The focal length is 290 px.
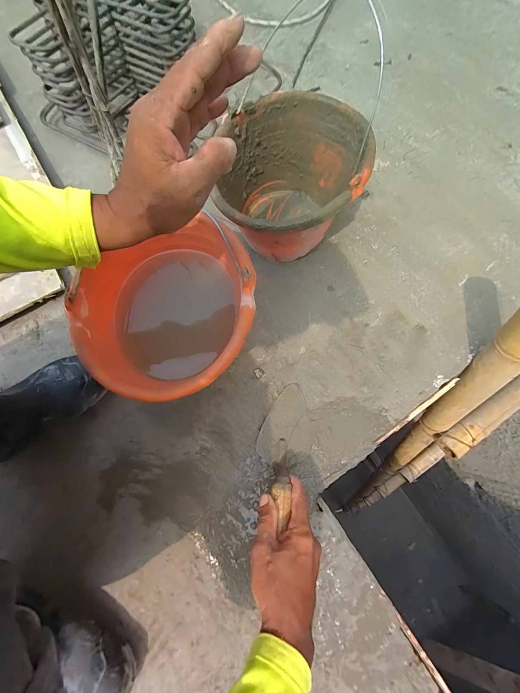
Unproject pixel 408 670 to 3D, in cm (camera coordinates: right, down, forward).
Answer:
(19.2, 41.7, 37.9)

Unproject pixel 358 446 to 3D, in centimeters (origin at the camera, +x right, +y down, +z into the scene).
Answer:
(15.1, 15.3, 44.9)

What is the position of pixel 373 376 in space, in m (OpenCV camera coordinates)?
(0.187, 0.050, 0.483)

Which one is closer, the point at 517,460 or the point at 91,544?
the point at 91,544

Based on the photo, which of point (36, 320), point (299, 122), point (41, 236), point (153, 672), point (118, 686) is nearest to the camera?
point (41, 236)

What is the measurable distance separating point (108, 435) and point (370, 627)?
458 millimetres

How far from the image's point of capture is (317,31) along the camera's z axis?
0.716 m

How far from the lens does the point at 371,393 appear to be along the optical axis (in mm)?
474

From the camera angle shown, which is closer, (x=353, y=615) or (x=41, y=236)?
(x=41, y=236)

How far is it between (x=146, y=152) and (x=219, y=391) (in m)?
0.351

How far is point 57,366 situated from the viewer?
1.539 ft

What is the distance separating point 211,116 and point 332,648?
62.5 centimetres

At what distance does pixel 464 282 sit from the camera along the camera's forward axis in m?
0.535

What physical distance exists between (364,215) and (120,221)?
49.5 centimetres

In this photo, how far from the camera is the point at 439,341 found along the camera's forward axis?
0.499 meters

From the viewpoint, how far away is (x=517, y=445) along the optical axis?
1556mm

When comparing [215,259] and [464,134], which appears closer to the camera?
[215,259]

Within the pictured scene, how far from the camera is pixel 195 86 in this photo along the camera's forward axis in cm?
19.5

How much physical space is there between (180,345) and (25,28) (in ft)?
1.955

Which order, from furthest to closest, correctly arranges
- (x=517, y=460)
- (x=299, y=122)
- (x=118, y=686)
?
(x=517, y=460) > (x=299, y=122) > (x=118, y=686)

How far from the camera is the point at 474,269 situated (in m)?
0.544

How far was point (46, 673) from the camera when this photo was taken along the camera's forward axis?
0.149m

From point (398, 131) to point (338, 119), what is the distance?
27.3 cm
